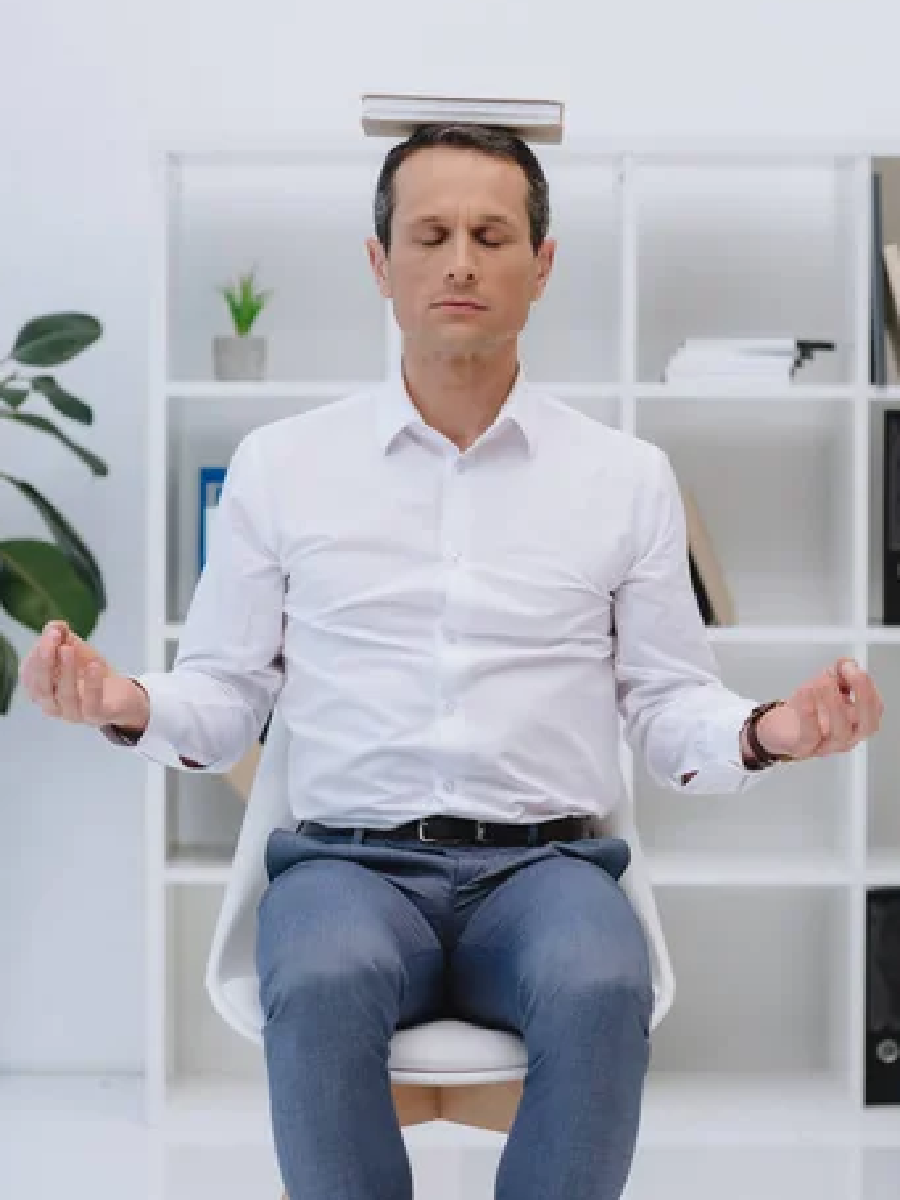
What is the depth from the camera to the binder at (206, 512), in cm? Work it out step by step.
Opposite edges: (223, 467), (198, 573)
Physical size across the line of sight ≈ 18.5 cm
Size in pixels = √((223 - 198)² + (573 - 467)²) = 109 px
Focal length ≈ 2040 px
Distance from the camera = focal length · physical size / size in pixels = 2040 · 18.5 / 109 = 346.2 cm
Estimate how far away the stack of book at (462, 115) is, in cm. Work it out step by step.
Opposite edges: (360, 115), (564, 123)
Physical size across the line of sight ≈ 23.7 cm
Size in pixels = √((564 - 360)² + (123 - 115)²) = 204 px
Distance from the camera = focal length · physical size / size in pixels = 2040 · 23.7 / 204 = 237.0 cm
